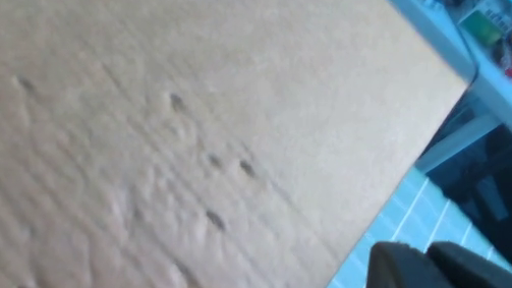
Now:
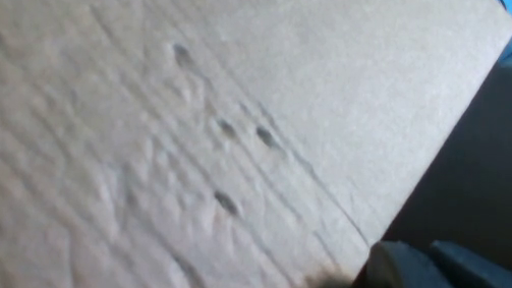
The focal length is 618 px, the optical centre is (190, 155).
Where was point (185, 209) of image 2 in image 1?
[182, 223]
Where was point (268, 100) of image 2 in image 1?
[249, 140]
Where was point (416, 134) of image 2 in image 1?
[378, 172]
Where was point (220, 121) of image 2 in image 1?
[209, 155]
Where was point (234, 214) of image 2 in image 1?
[223, 229]
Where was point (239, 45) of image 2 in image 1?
[224, 96]
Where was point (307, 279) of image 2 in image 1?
[285, 285]
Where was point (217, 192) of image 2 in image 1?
[208, 211]
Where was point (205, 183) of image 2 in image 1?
[197, 204]
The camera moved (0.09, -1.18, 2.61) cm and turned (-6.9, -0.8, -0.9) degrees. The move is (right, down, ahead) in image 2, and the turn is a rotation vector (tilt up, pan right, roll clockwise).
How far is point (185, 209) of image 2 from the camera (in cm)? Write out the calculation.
Same point in image 1: (182, 223)
Lens distortion: small
Corrected for the turn = (182, 223) rotated by (6.9, 0.8, 0.9) degrees = (190, 148)
Disparity in y = 148 - 209 = -61 px
Pixels from centre = 148 - 155 = -7 px
Depth = (focal length * move down - pixels from centre * move ahead) / disparity = (618 * (-1.18) - (-7) * 2.61) / (-61) = (-729.24 - (-18.27)) / (-61) = -710.97 / (-61) = 11.7 cm
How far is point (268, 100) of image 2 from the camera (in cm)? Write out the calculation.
Same point in image 1: (249, 140)
Lens distortion: small
Corrected for the turn = (249, 140) rotated by (6.9, 0.8, 0.9) degrees = (259, 66)
Disparity in y = 66 - 100 = -34 px
Pixels from centre = 66 - 155 = -89 px
Depth = (focal length * move down - pixels from centre * move ahead) / disparity = (618 * (-1.18) - (-89) * 2.61) / (-34) = (-729.24 - (-232.29)) / (-34) = -496.95 / (-34) = 14.6 cm
